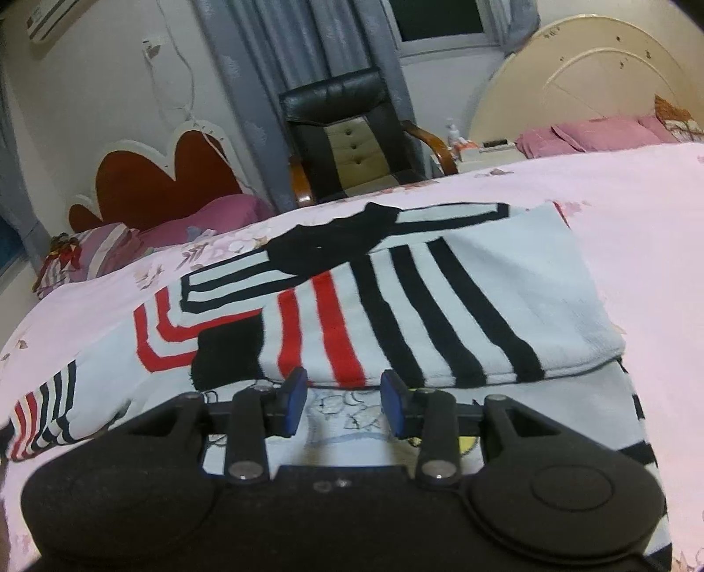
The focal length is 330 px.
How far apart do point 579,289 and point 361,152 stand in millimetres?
1177

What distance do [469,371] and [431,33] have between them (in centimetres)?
164.8

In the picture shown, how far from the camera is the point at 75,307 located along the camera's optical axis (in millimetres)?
487

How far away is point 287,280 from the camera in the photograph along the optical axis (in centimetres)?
33.9

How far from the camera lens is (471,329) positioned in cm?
22.3

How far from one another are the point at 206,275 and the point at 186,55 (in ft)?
4.91

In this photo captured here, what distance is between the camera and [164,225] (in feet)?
5.10

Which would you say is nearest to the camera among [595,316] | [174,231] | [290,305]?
[595,316]

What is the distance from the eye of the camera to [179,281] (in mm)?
397

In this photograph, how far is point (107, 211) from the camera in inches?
60.57

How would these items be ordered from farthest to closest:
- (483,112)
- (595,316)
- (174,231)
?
(174,231) > (483,112) > (595,316)

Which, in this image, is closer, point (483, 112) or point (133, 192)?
point (483, 112)

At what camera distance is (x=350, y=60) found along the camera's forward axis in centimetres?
112.2

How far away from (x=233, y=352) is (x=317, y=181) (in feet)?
3.65

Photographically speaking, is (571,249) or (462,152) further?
(462,152)

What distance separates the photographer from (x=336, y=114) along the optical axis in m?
1.15

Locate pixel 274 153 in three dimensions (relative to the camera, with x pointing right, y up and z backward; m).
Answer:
(-0.330, 0.686, -1.390)

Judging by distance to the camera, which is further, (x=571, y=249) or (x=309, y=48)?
(x=309, y=48)

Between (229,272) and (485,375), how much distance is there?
0.31 metres

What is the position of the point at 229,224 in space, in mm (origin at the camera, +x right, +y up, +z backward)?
(-510, 342, -1360)

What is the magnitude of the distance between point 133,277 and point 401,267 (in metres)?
0.47

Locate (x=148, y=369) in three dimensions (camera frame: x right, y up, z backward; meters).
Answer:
(-0.208, -0.072, -0.296)

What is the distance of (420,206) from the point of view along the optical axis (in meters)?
0.36
